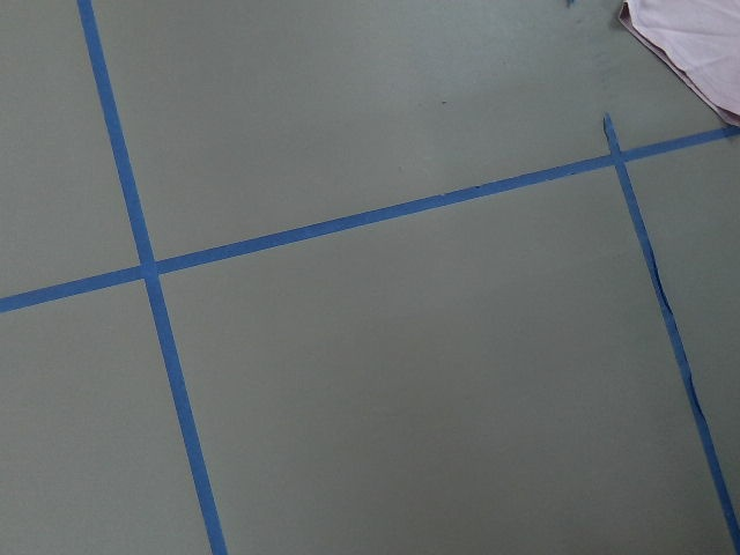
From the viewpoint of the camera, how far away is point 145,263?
397mm

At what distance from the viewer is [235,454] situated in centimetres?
39.2

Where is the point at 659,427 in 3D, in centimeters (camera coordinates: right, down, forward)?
(24.4, 12.4, 45.4)

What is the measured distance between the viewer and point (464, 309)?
43.5cm

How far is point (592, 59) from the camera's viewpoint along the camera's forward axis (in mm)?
483

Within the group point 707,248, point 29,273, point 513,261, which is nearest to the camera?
point 29,273

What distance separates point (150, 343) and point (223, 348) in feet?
0.169

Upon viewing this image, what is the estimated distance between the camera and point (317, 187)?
1.397ft

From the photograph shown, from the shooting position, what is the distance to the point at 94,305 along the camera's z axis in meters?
0.388

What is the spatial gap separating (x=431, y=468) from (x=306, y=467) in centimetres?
9.6

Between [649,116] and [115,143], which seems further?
[649,116]

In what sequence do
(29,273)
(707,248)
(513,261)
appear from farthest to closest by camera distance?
(707,248)
(513,261)
(29,273)

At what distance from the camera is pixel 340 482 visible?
1.322 ft

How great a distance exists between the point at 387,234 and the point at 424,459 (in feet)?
0.586

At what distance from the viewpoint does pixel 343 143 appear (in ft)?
1.422

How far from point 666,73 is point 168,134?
444mm

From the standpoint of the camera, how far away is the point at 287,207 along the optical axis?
420 millimetres

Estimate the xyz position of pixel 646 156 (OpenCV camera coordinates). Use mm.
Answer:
(248, -111, 481)

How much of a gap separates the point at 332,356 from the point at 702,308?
33.0cm

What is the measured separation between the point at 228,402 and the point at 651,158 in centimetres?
41.7

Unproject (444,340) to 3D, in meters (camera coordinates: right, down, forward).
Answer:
(0.059, 0.048, 0.429)

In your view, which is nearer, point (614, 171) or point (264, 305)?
point (264, 305)
